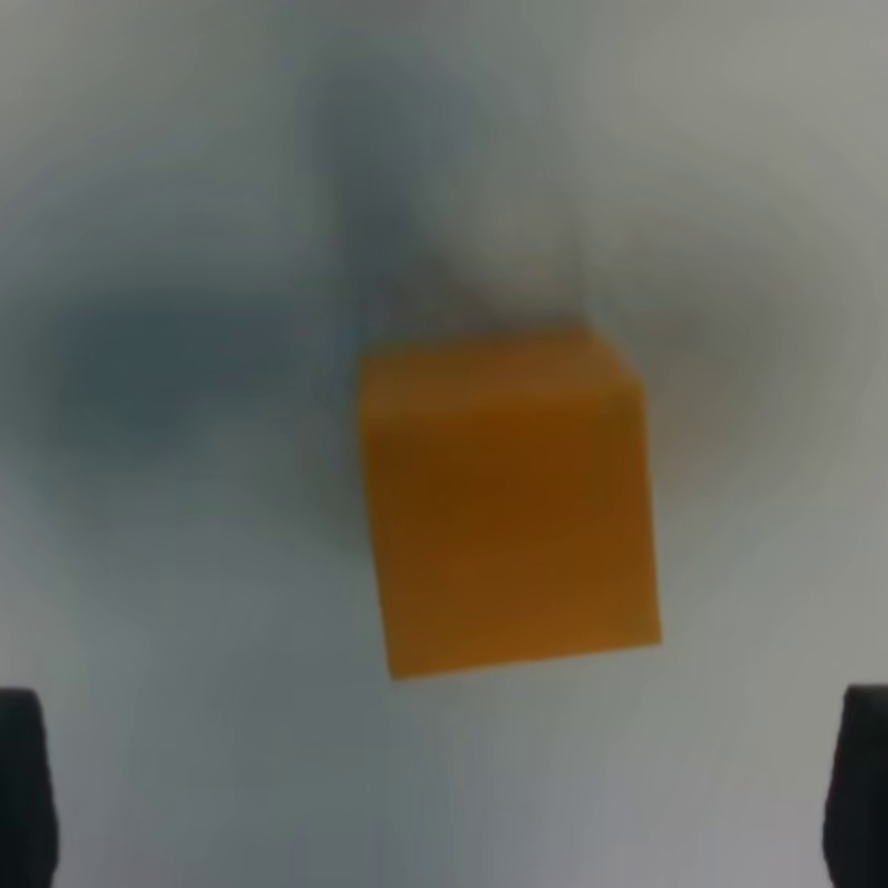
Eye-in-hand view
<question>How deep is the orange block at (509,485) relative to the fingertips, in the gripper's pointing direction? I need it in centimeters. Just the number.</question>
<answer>4.0</answer>
